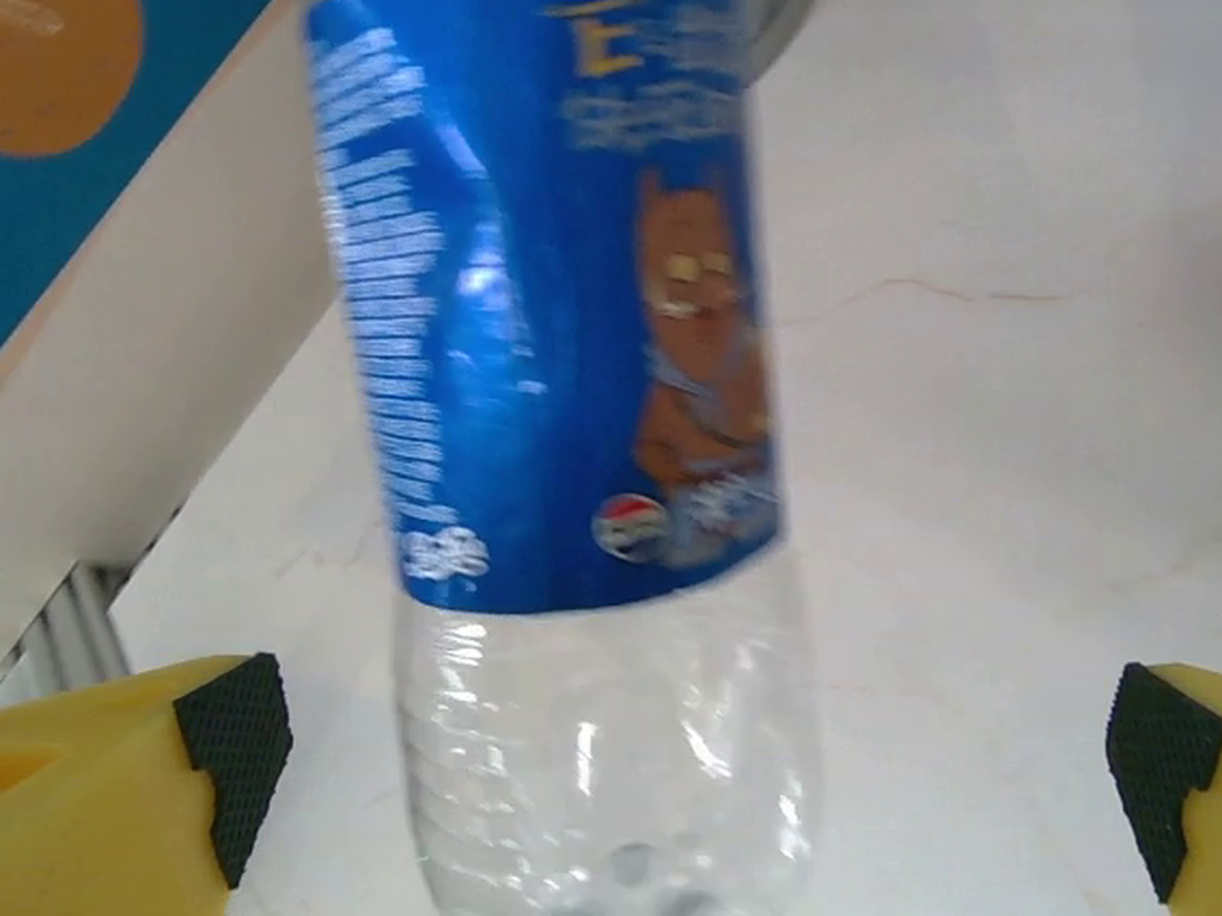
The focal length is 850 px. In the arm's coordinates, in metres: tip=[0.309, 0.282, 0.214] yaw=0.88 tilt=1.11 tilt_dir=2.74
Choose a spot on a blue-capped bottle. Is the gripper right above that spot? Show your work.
Blue-capped bottle: pixel (529, 44)
Where the gripper would land: (1046, 844)
Offset right in the picture ≈ 0.005 m (measured in the arm's xy plane; from this camera angle, the point appears left of the landing spot)
Offset up in the picture ≈ 0.058 m
Picture right, in the arm's axes = (cos(yaw), sin(yaw)) = (cos(0.88), sin(0.88)) = (0.637, 0.771)
Picture up, in the arm's axes = (-sin(yaw), cos(yaw)) = (-0.771, 0.637)
Move = offset right × picture right + offset up × picture up = 0.005 × (0.637, 0.771) + 0.058 × (-0.771, 0.637) = (-0.042, 0.041) m
Goal = tip + move = (0.309, 0.282) + (-0.042, 0.041) = (0.267, 0.323) m
Length of the move = √((-0.042)² + 0.041²) = 0.059 m
Lined up (within 0.02 m)? 0.059 ≥ 0.02, so no
